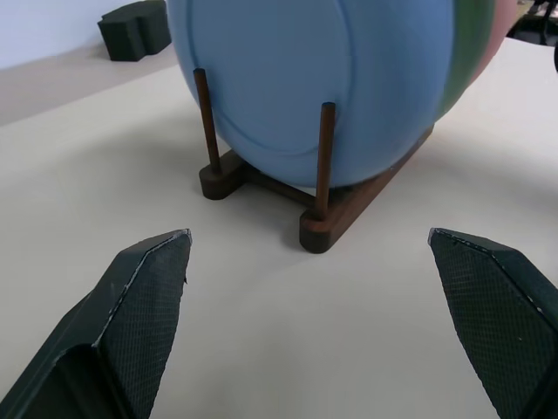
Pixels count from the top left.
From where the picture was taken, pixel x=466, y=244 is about 8.4 centimetres away.
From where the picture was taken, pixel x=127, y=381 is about 6.2 centimetres away.
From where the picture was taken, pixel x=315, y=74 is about 17.9 centimetres away.
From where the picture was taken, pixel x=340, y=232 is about 23.6 centimetres away.
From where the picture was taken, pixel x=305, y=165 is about 22.4 centimetres away.
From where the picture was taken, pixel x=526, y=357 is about 6.4 centimetres away.
